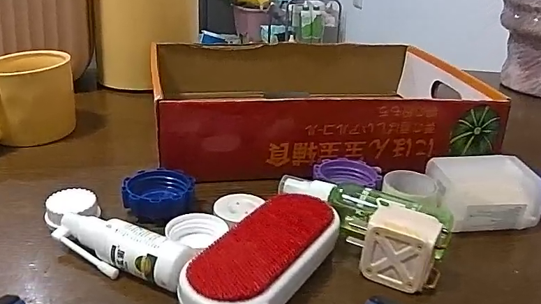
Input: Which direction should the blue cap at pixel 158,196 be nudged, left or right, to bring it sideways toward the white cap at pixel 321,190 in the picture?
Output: Right.
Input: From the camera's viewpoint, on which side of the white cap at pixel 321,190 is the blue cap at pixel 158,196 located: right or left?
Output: Left.
